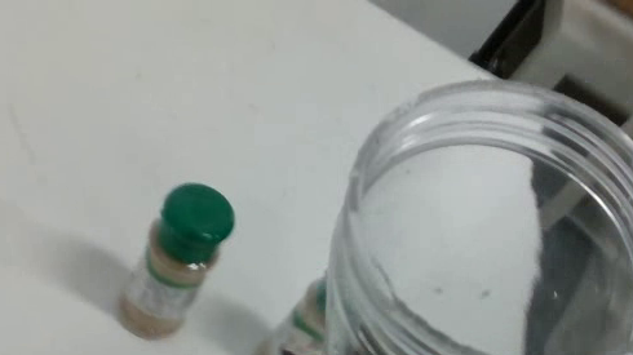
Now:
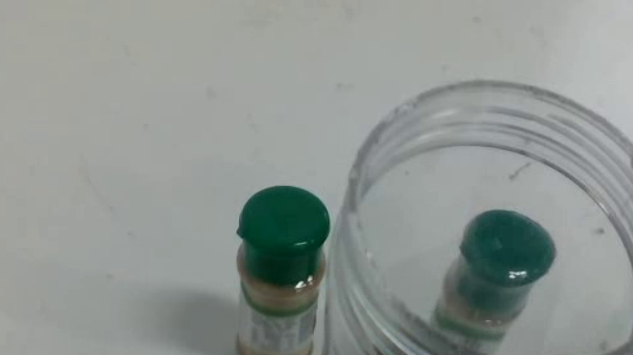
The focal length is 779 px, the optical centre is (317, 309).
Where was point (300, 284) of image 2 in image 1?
[192, 265]
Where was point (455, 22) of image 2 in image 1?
[358, 84]
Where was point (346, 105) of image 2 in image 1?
[255, 125]
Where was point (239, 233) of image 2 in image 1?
[162, 212]
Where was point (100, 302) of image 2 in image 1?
[7, 232]
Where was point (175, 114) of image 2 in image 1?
[106, 86]
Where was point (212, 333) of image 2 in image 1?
[101, 285]
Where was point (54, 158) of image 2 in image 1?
out of view
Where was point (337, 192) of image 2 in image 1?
[231, 197]
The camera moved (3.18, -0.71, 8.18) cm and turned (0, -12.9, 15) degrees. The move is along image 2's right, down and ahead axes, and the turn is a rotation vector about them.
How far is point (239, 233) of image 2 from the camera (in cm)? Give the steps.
Same point in image 1: (162, 212)
Lens distortion: small
With the camera's turn undone = (162, 212) rotated by (0, 12.9, -15) degrees = (318, 234)
Shift in x = 318 − 239 = 79 px
Pixels from centre = 318 − 317 = 1 px
Depth = (focal length × move right − pixels from centre × move ahead) / shift = (779 × 3.18 − 1 × 8.18) / 79 = (2477.22 − 8.18) / 79 = 2469.04 / 79 = 31.3 cm
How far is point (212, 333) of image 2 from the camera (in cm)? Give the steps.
Same point in image 1: (101, 285)
Lens distortion: small
With the camera's turn undone = (101, 285) rotated by (0, 12.9, -15) degrees = (281, 318)
Shift in x = 281 − 212 = 69 px
Pixels from centre = 281 − 317 = -36 px
Depth = (focal length × move right − pixels from centre × move ahead) / shift = (779 × 3.18 − (-36) × 8.18) / 69 = (2477.22 − (-294.48)) / 69 = 2771.7 / 69 = 40.2 cm
